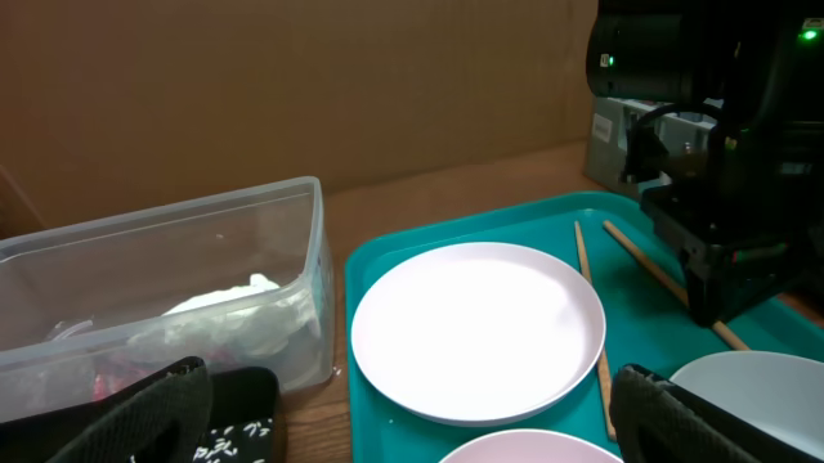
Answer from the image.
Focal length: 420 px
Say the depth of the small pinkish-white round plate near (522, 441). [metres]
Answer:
0.200 metres.
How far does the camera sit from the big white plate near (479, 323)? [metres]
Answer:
0.332 metres.
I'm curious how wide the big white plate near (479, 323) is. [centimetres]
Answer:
18.0 centimetres.
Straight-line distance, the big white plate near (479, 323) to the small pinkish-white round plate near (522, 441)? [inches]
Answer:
5.3 inches.
